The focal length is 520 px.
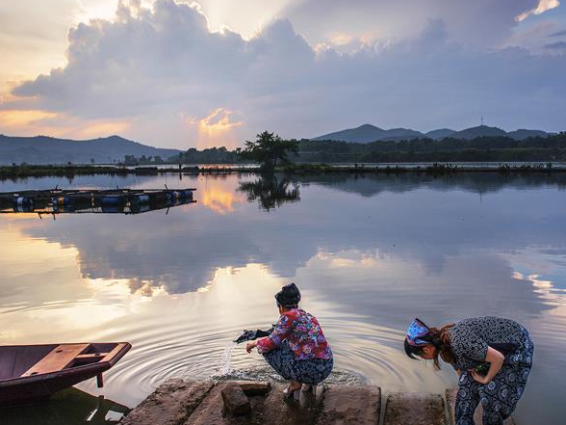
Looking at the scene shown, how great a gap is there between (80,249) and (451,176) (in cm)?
5376

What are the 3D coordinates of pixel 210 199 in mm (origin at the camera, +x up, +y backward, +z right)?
(1139, -43578, -5948)

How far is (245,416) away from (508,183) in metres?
53.0

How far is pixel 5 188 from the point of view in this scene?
6109cm

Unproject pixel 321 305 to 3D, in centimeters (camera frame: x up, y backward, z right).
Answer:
(-206, -1169, 89)

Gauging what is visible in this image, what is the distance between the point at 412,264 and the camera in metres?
15.8

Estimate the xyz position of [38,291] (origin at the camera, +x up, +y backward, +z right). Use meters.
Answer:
(-2.01, -14.00, -6.24)

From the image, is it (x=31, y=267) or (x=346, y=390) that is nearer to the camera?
(x=346, y=390)

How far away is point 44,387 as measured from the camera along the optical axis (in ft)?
23.8

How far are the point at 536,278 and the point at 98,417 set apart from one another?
1142 cm

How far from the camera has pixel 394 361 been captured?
842 centimetres

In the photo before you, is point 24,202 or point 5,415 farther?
point 24,202

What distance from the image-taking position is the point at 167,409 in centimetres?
644

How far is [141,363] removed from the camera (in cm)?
878

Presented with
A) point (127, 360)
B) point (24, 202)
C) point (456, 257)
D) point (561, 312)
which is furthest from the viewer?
point (24, 202)

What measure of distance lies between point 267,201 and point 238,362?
3034cm

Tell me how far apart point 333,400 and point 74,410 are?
12.2ft

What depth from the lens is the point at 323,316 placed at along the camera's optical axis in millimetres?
10853

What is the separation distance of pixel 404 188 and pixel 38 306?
39701mm

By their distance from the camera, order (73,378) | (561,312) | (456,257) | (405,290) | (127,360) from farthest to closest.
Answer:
(456,257), (405,290), (561,312), (127,360), (73,378)

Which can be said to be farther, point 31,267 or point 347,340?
point 31,267

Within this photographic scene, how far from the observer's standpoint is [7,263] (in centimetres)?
1820

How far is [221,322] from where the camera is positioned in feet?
34.9
